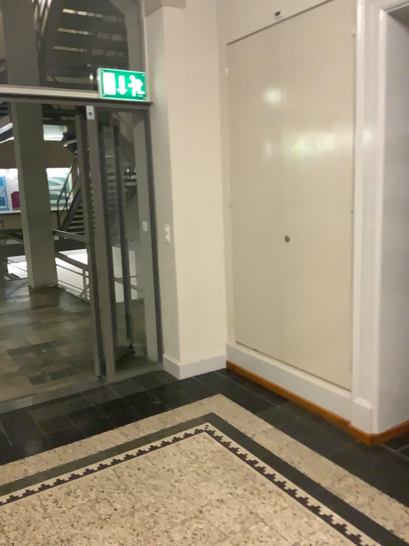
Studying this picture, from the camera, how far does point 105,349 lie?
12.9 feet

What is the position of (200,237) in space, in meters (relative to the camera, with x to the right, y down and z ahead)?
(-0.03, -0.28, 3.85)

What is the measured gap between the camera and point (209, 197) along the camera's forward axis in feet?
12.7

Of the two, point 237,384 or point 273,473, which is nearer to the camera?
point 273,473

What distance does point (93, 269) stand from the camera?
160 inches

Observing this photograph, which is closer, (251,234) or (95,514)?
(95,514)

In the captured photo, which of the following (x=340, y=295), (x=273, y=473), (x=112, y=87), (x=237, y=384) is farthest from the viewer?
(x=237, y=384)

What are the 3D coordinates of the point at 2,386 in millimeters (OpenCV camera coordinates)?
(-1569, 880, 3861)

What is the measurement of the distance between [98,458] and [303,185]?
2042mm

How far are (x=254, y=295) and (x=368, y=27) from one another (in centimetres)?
194

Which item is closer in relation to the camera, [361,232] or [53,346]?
[361,232]

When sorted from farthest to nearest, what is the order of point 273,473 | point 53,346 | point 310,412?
1. point 53,346
2. point 310,412
3. point 273,473

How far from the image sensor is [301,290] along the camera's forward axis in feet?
10.8

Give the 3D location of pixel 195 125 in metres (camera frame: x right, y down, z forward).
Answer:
(-0.06, -1.10, 3.66)

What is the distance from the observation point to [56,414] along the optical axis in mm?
3355

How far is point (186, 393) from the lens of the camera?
3629mm

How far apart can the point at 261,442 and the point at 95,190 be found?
2.22 m

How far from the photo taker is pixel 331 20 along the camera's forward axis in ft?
9.14

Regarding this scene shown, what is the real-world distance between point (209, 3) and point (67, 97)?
1265 millimetres

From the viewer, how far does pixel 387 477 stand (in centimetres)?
256

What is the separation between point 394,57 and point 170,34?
5.45 feet

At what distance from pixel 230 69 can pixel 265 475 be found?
2.75 metres

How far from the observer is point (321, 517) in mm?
2288
